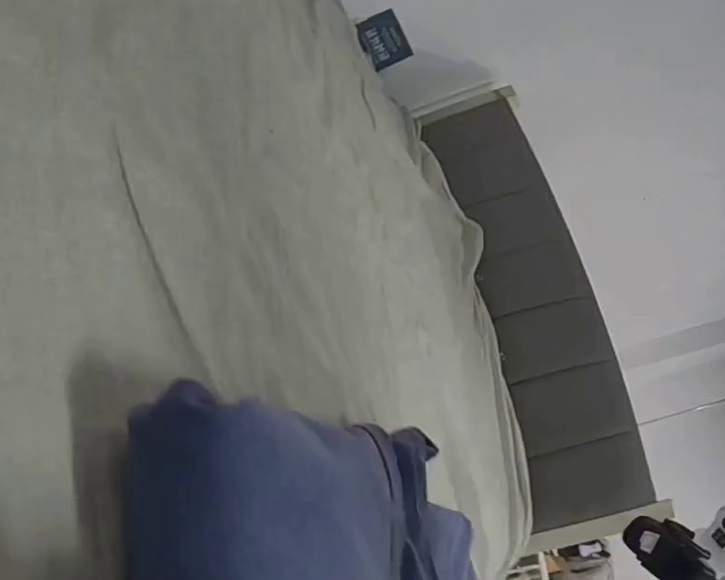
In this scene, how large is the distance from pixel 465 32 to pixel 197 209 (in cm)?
134.8

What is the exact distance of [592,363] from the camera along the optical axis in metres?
1.101

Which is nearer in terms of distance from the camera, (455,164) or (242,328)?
(242,328)

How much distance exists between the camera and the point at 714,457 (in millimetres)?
4716

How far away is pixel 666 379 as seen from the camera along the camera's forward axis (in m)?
5.132

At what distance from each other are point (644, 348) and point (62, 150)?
5494mm

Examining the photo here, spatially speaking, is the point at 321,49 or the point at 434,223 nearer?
the point at 321,49

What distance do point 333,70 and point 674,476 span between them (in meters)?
5.680

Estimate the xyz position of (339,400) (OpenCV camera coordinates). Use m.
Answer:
(-0.013, 0.063, 0.300)

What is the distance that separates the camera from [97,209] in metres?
0.156

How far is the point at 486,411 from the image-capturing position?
940 millimetres

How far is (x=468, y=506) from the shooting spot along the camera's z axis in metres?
0.609

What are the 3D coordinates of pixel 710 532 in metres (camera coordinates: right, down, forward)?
(0.371, 0.224, 0.441)

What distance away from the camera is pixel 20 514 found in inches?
3.59

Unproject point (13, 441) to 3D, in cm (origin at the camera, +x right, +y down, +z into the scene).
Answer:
(-7.7, 2.9, 9.8)

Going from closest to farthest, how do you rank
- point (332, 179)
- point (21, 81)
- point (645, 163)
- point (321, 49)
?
1. point (21, 81)
2. point (332, 179)
3. point (321, 49)
4. point (645, 163)

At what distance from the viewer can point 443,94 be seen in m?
1.540

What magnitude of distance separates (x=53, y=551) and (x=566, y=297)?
1.208 m

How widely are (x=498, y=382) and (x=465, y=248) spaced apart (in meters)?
0.326

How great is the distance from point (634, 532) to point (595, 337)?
75.6 centimetres

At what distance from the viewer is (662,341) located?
4.749 meters

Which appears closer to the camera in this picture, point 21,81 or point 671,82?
point 21,81

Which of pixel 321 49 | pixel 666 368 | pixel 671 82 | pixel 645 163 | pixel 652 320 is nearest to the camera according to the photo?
pixel 321 49
